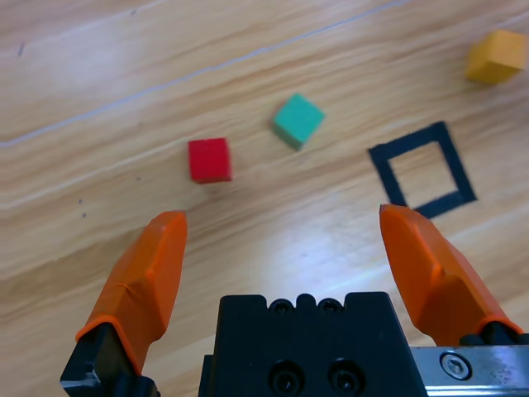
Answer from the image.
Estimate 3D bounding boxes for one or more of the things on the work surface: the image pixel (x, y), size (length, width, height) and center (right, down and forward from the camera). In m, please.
- yellow cube: [501, 55]; [0.043, 0.043, 0.040]; [0.263, -0.159, 0.372] m

